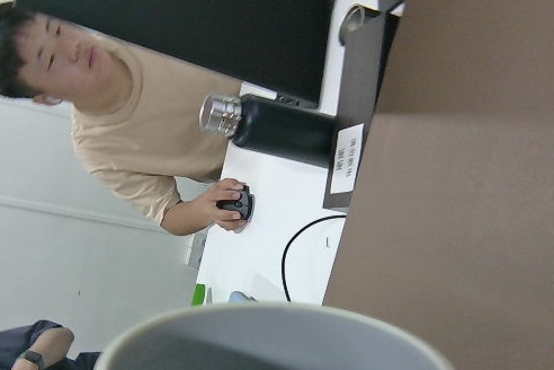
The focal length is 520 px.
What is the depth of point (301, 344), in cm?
15.4
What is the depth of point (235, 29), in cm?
52.2
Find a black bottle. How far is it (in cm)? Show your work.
Position in the image: (261, 124)
Opposite edges: (202, 108), (331, 143)
Size in pixels = √((331 - 202)² + (143 - 108)²) = 134 px
Physical size ≈ 17.1 cm
Depth = focal length × physical size / size in pixels = 520 × 17.1 / 134 = 66.4 cm
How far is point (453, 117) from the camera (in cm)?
42.5
